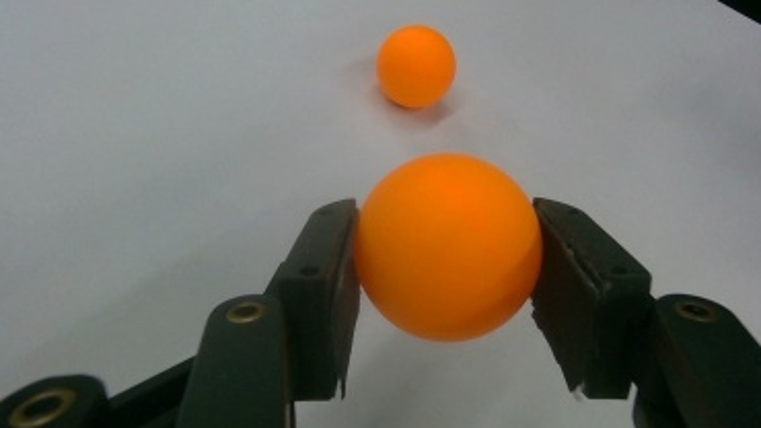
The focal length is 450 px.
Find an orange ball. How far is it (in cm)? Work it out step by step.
Location: (414, 58)
Endpoints: (397, 103), (433, 31)
Span in pixels = √((433 - 397)² + (103 - 31)²) = 80 px
Actual span ≈ 3.8 cm
Distance from the camera = focal length · actual span / span in pixels = 450 · 3.8 / 80 = 21.4 cm
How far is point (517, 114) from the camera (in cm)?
25.4
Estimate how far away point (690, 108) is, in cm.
30.1
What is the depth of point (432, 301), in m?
0.076
